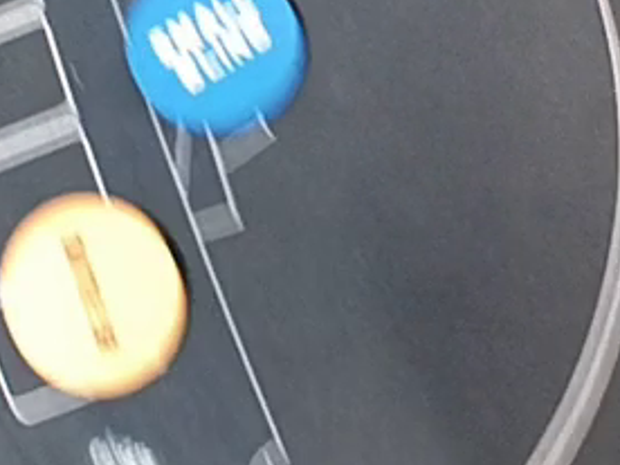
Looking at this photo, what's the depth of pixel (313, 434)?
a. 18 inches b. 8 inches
b.
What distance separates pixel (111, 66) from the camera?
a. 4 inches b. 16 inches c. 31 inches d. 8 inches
d.
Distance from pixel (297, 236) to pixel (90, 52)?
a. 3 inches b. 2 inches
a.
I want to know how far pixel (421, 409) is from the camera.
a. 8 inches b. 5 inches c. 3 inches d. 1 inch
a.
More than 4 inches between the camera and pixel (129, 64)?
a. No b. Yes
b.
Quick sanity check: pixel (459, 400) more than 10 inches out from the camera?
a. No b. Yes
a.
